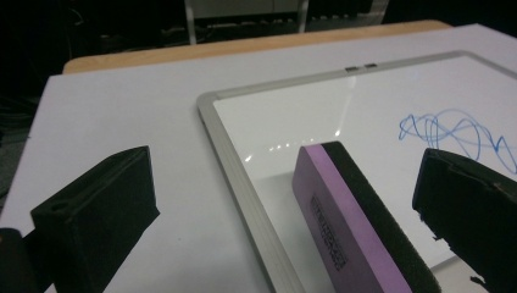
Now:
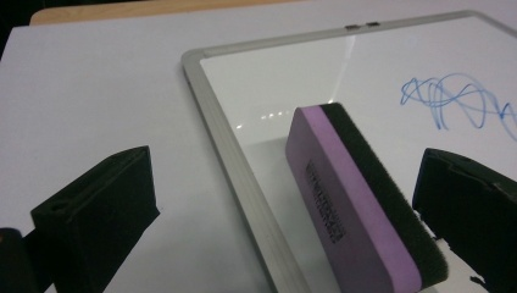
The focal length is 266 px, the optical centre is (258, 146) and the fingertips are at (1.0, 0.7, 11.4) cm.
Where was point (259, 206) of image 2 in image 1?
[268, 236]
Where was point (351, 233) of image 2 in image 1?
[353, 260]
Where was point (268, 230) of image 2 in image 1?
[277, 258]
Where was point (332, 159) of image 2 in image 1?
[333, 192]
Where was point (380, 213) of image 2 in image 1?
[377, 241]
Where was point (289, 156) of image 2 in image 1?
[295, 190]
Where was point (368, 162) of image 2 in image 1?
[366, 195]
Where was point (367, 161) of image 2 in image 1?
[365, 194]
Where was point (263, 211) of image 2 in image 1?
[272, 241]
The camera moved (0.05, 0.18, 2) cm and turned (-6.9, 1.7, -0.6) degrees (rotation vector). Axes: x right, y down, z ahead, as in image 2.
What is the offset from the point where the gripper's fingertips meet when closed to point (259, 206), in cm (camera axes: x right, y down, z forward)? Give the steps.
Match in image 1: (268, 236)
Lens distortion: small
Without the rotation = (268, 236) rotated by (6.9, -1.7, 0.6) degrees = (259, 202)
Shift in y = 202 - 206 = -4 px, too small to triangulate
Depth: about 16.9 cm
Right of the camera = (x - centre x) * depth / focal length = (259 - 258) * 16.9 / 266 = 0.1 cm
Down from the camera = (y - centre y) * depth / focal length = (206 - 146) * 16.9 / 266 = 3.8 cm
From the fingertips = (right, down, depth) - fingertips = (0.1, 3.8, 16.9) - (1.0, 0.7, 11.4) = (-0.9, 3.1, 5.5) cm
Is that point where the fingertips would close? no
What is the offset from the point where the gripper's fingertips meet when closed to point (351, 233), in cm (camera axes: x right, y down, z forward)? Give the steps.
Match in image 1: (353, 260)
Lens distortion: small
Without the rotation = (353, 260) rotated by (6.9, -1.7, 0.6) degrees = (339, 224)
Shift in x = 339 - 351 = -12 px
Pixels from centre = 339 - 258 = 81 px
Depth = (focal length * move right - pixels from centre * move ahead) / shift = (266 * 0.05 - 81 * 2) / (-12) = (13.3 - 162) / (-12) = -148.7 / (-12) = 12.4 cm
Right of the camera = (x - centre x) * depth / focal length = (351 - 258) * 12.4 / 266 = 4.3 cm
Down from the camera = (y - centre y) * depth / focal length = (233 - 146) * 12.4 / 266 = 4.1 cm
From the fingertips = (right, down, depth) - fingertips = (4.3, 4.1, 12.4) - (1.0, 0.7, 11.4) = (3.3, 3.4, 1.0) cm
Is that point where the fingertips would close? no
